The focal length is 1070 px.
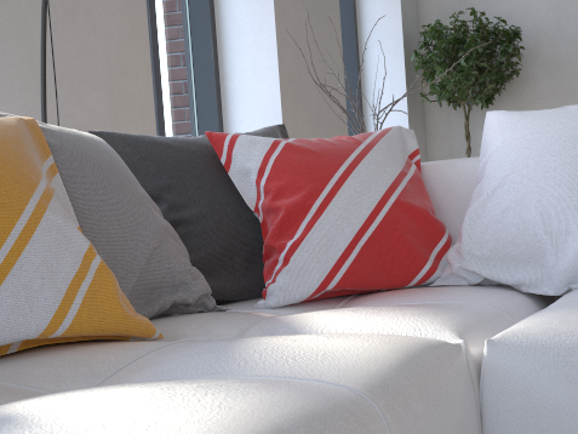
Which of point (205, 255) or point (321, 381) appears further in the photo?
point (205, 255)

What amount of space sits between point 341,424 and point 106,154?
1.11m

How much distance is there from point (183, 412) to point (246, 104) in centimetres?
478

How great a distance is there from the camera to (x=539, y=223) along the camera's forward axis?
7.08 ft

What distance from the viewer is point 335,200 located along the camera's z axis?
7.52 feet

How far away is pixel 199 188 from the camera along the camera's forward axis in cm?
241

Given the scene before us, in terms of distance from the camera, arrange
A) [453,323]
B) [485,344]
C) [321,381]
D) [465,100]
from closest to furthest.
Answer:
1. [321,381]
2. [485,344]
3. [453,323]
4. [465,100]

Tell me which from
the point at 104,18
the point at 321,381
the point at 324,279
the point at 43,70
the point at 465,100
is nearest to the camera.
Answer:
the point at 321,381

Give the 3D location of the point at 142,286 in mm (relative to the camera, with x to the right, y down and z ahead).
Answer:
(-267, 129, 1990)

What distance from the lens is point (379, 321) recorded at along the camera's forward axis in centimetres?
173

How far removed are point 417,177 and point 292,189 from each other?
12.9 inches

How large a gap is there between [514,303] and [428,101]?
20.3 ft

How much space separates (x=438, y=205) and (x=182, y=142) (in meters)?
0.61

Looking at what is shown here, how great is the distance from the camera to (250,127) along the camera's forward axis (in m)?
5.72

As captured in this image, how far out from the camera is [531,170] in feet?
7.29

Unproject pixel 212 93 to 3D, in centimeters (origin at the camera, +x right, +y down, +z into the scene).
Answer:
(-39, -64, 574)

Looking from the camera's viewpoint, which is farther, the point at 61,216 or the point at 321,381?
the point at 61,216

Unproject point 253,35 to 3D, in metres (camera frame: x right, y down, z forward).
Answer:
(-0.18, -0.94, 5.70)

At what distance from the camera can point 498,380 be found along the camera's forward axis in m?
1.58

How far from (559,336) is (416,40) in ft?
22.0

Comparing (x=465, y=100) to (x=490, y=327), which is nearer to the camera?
(x=490, y=327)

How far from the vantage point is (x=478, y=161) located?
255cm

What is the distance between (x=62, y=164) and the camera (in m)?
1.94
